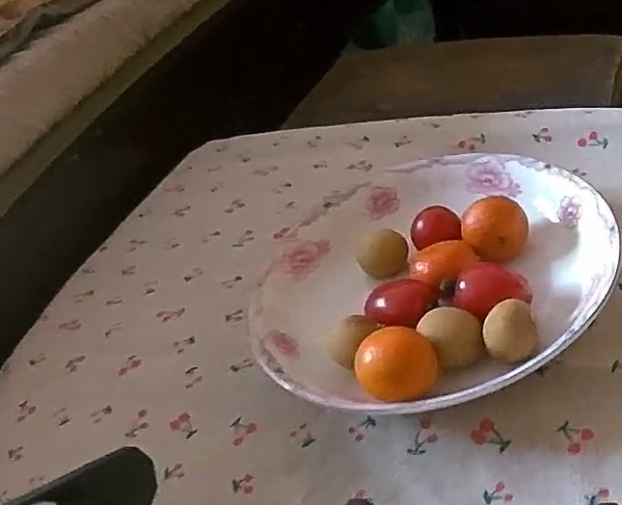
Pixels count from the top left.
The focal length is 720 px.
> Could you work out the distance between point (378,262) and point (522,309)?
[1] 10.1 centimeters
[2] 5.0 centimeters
[1]
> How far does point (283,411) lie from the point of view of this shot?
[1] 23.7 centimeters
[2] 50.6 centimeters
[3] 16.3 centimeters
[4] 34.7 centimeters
[4]
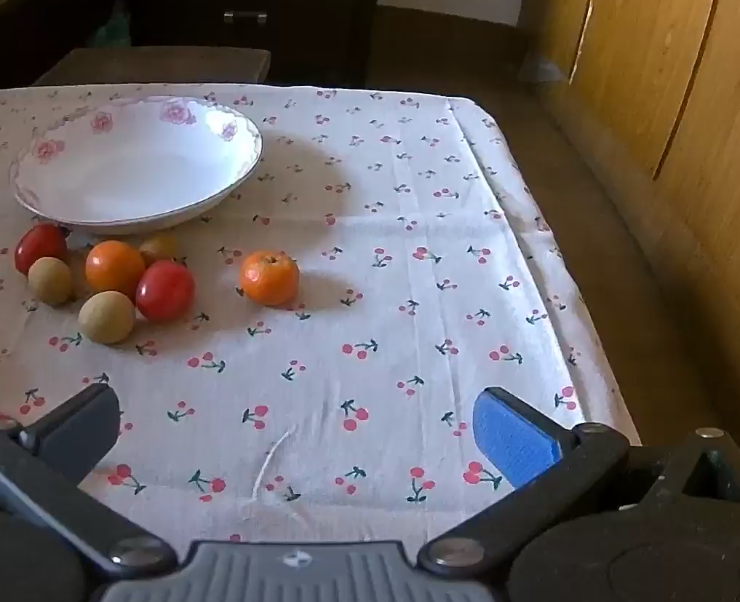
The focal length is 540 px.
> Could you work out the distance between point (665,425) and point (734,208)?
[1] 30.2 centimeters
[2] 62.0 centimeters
[1]
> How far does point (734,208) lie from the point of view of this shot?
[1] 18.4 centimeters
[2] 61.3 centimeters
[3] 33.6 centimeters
[2]
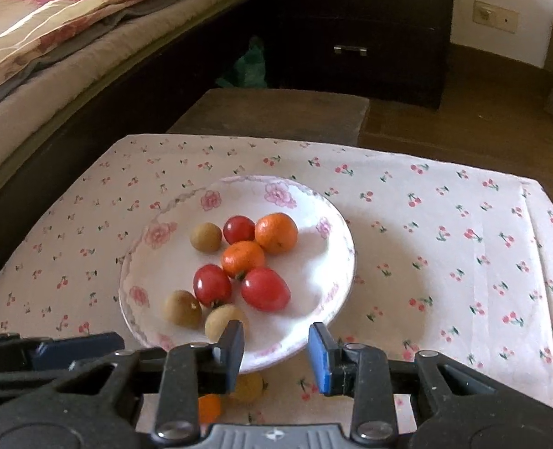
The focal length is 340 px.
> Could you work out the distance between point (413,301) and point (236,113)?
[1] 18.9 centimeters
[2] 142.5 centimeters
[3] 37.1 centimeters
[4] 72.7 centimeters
[3]
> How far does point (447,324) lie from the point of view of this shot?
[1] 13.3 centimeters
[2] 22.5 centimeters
[2]
